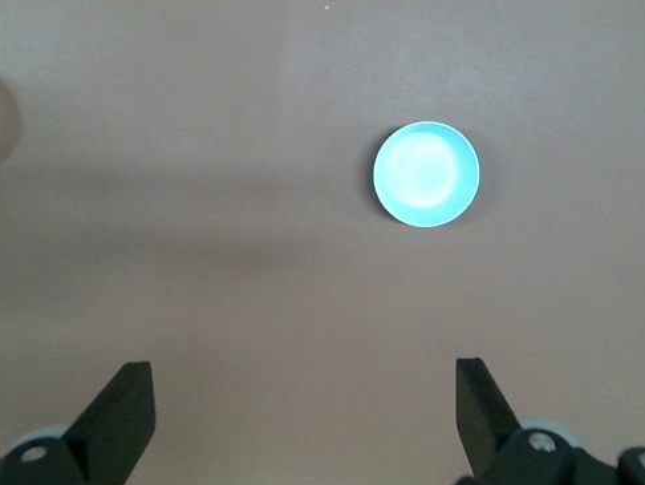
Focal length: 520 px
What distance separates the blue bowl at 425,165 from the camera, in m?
0.610 m.

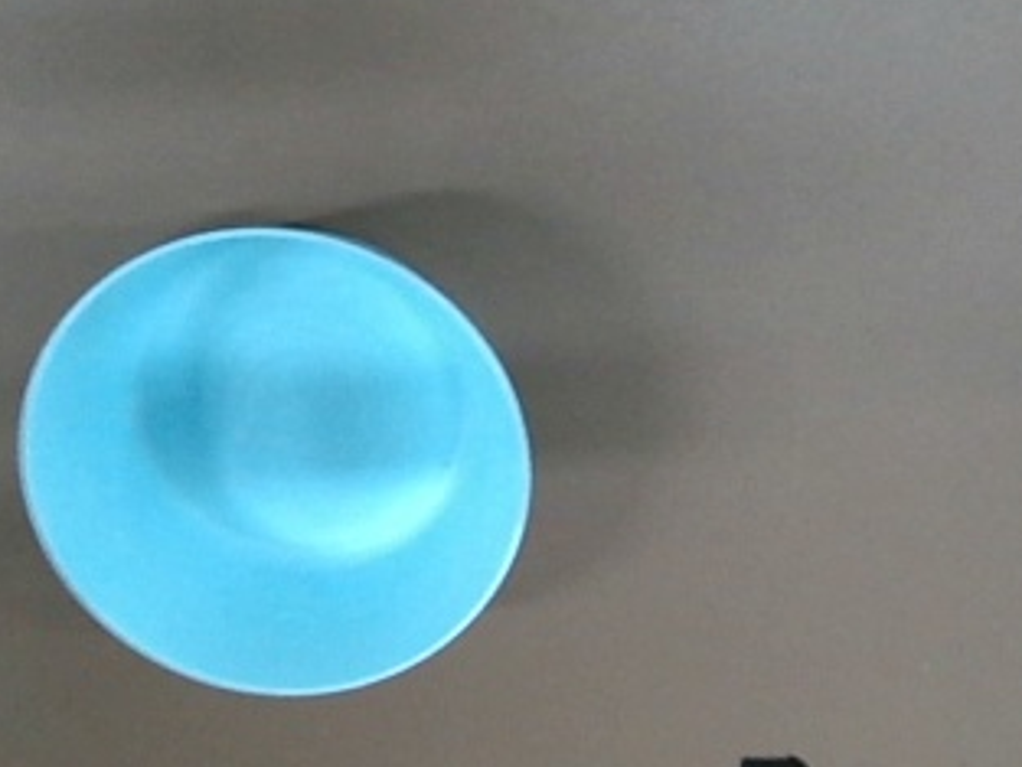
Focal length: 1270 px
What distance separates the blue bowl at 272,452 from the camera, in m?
0.340 m.

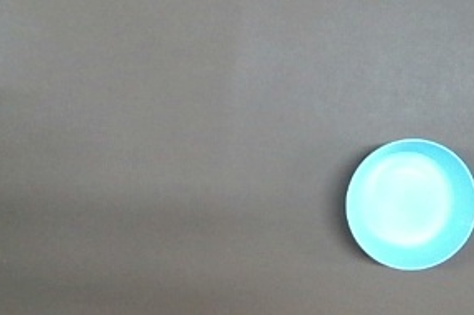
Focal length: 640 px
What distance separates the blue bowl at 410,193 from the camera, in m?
0.610 m.

